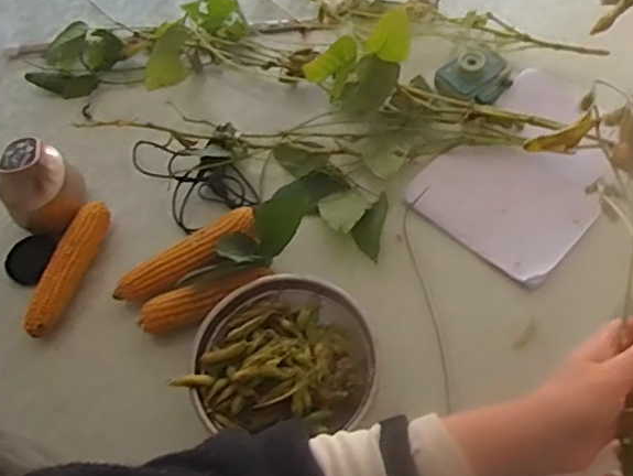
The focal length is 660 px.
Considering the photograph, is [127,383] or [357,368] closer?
[357,368]

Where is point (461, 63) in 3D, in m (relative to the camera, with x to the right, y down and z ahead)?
(0.198, -0.238, 0.893)

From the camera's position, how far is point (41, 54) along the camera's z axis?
0.985 m

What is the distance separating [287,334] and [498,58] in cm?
50.2

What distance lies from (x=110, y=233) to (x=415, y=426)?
21.39 inches

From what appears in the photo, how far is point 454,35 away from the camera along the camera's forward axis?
0.963 metres

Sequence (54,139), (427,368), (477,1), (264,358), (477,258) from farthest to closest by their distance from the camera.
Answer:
(477,1) > (54,139) > (477,258) > (427,368) > (264,358)

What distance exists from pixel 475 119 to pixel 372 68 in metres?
0.150

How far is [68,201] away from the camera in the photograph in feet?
2.754

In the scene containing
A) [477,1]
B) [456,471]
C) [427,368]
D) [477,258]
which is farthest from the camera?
[477,1]

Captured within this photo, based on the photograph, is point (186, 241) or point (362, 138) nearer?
point (186, 241)

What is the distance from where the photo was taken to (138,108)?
920 millimetres

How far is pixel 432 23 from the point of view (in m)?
0.948

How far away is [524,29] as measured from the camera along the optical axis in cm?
98.0

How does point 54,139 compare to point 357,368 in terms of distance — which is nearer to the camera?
point 357,368

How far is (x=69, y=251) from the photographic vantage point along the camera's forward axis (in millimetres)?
785

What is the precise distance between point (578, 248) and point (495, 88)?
25.9 centimetres

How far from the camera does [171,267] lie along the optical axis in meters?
0.779

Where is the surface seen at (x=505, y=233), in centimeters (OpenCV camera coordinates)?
(23.4, -0.6, 81.1)

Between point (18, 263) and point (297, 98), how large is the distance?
43.5 centimetres

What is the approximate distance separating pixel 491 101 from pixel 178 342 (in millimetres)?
527

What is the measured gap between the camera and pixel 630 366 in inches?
16.20

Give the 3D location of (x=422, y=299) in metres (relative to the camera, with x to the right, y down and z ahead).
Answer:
(0.125, 0.072, 0.777)
